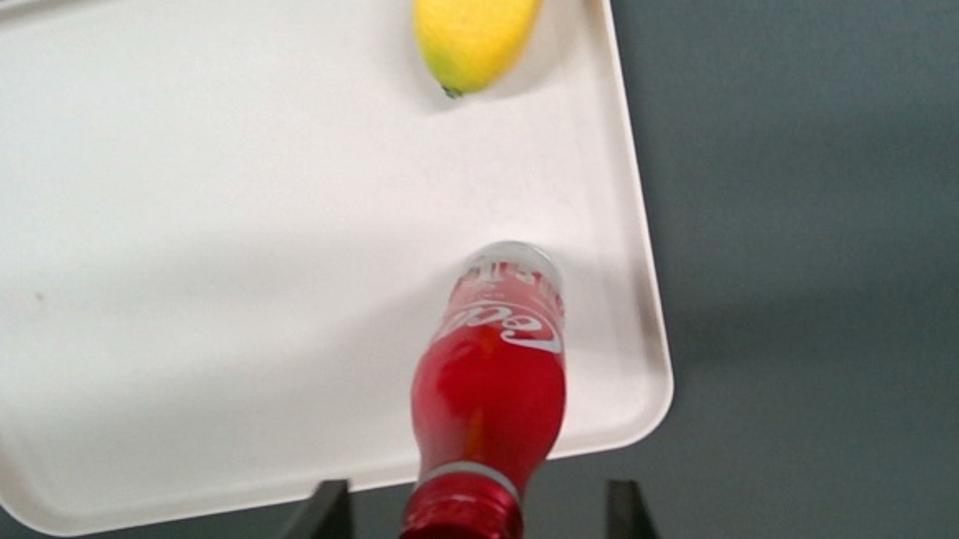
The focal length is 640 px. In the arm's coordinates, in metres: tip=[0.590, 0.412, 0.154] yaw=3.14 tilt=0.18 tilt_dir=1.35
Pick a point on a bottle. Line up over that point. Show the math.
Bottle: at (490, 374)
Where the gripper would land: (470, 507)
Offset right in the picture ~ 0.003 m
Offset up in the picture ~ 0.017 m
Picture right, in the arm's axes = (cos(yaw), sin(yaw)) = (cos(3.14), sin(3.14)) = (-1.000, 0.002)
Picture up, in the arm's axes = (-sin(yaw), cos(yaw)) = (-0.002, -1.000)
Move = offset right * picture right + offset up * picture up = 0.003 * (-1.000, 0.002) + 0.017 * (-0.002, -1.000) = (-0.003, -0.017) m
Target = tip + move = (0.590, 0.412) + (-0.003, -0.017) = (0.587, 0.395) m
Length of the move = sqrt((-0.003)**2 + (-0.017)**2) = 0.017 m
Lined up before moving (within 0.02 m)? 0.017 < 0.02, so yes
